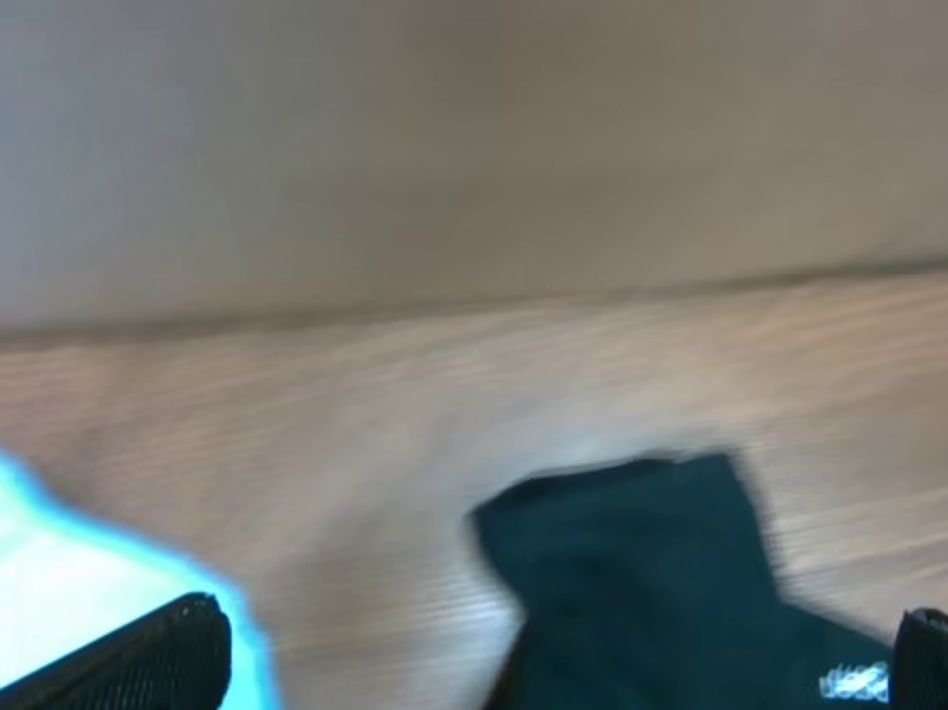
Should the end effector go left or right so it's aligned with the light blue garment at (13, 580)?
Left

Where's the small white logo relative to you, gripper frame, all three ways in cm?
14.0 cm right / 20.5 cm down / 16.9 cm forward

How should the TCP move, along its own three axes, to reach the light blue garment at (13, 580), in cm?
24.3 cm left / 13.7 cm down / 16.4 cm forward

